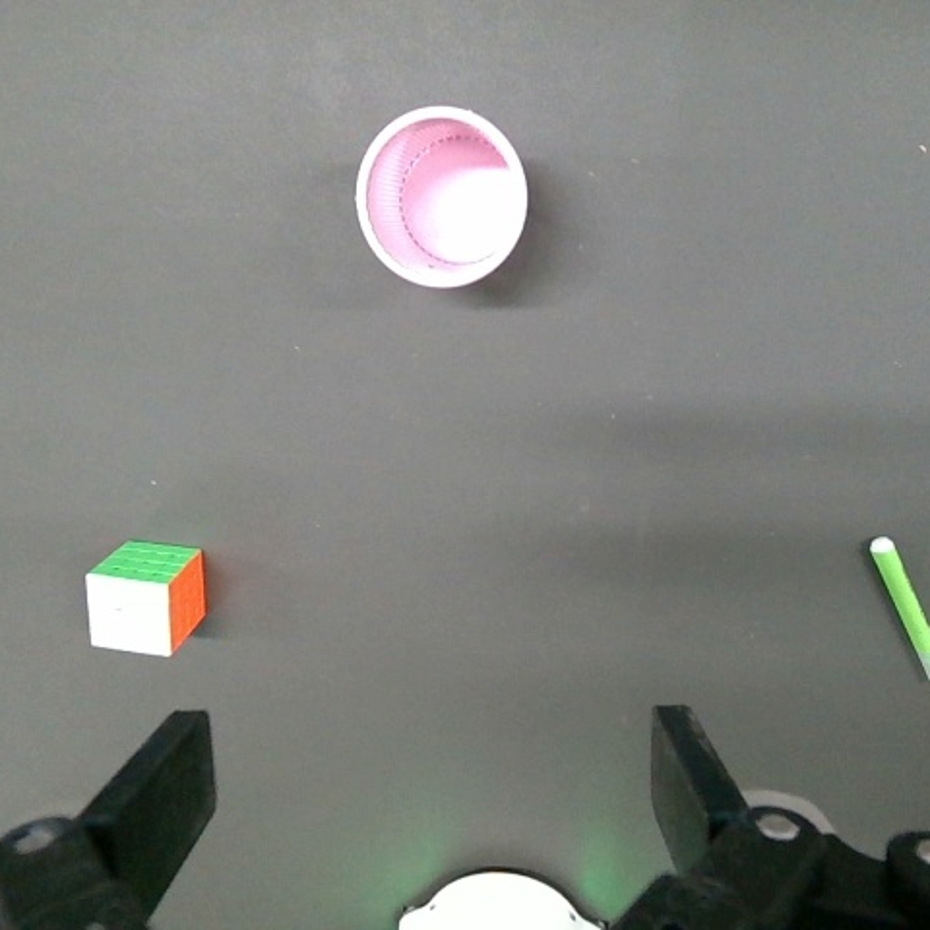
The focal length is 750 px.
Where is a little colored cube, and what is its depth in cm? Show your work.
Location: (148, 589)
Edges: (145, 541), (145, 653)
Apparent size = 653 - 541 = 112 px
Physical size ≈ 8.5 cm
Depth = focal length * physical size / apparent size = 750 * 8.5 / 112 = 56.9 cm
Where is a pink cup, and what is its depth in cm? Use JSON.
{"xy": [440, 183], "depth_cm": 47.1}
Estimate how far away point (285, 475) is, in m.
0.555
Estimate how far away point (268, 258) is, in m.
0.503
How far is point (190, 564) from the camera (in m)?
0.569
